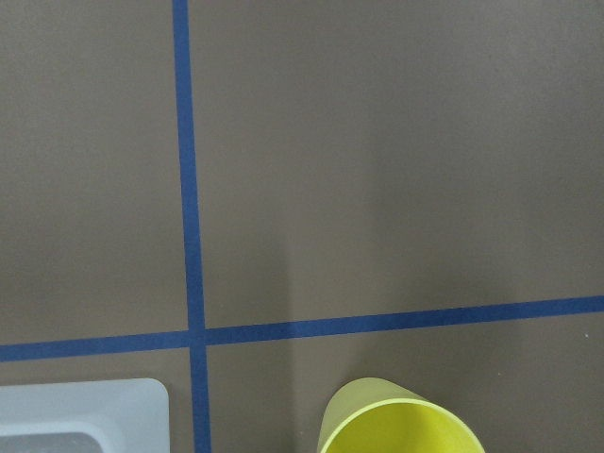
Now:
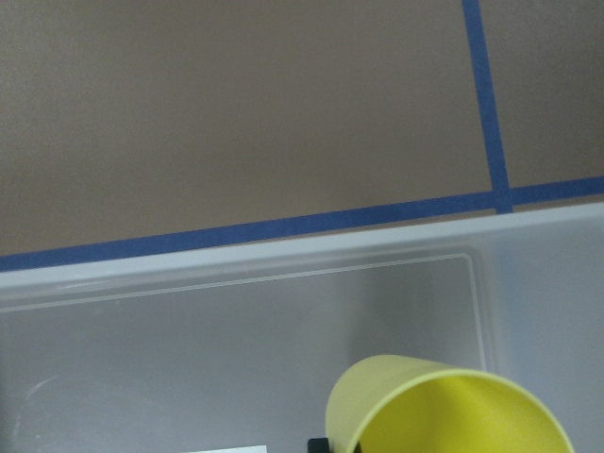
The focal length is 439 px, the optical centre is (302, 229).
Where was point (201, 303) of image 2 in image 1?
out of view
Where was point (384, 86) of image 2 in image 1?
[94, 229]
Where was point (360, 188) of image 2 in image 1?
[62, 322]
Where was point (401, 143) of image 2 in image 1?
[104, 283]
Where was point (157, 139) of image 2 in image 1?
out of view
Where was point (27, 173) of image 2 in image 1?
out of view
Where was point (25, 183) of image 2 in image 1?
out of view
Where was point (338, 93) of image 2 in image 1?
[51, 234]
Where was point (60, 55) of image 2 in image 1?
out of view
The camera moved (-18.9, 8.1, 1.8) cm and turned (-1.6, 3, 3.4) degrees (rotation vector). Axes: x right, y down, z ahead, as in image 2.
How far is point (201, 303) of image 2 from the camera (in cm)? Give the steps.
Match in image 1: out of view, so can't triangulate
Depth ≈ 23.3 cm
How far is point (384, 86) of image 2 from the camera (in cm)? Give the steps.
Match in image 1: (94, 229)
Lens distortion: small
Without the rotation = (94, 229) rotated by (1.6, -3, -3.4) degrees = (65, 230)
Parallax in x = 65 - 384 = -319 px
Pixels from centre = 65 - 302 = -237 px
Depth = (focal length × move right - pixels from centre × move ahead) / parallax = (439 × (-18.9) - (-237) × 1.8) / (-319) = (-8297.1 - (-426.6)) / (-319) = -7870.5 / (-319) = 24.7 cm
